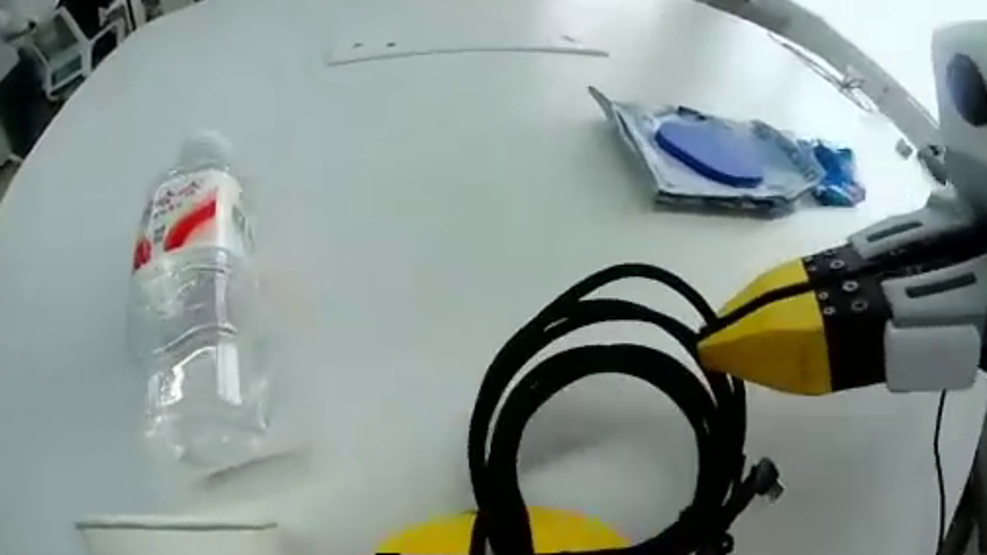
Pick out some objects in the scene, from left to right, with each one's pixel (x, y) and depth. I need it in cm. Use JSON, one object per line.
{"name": "clear plastic bottle", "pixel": [201, 338], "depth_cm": 11.0}
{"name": "white plastic strip", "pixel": [365, 50], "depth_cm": 31.0}

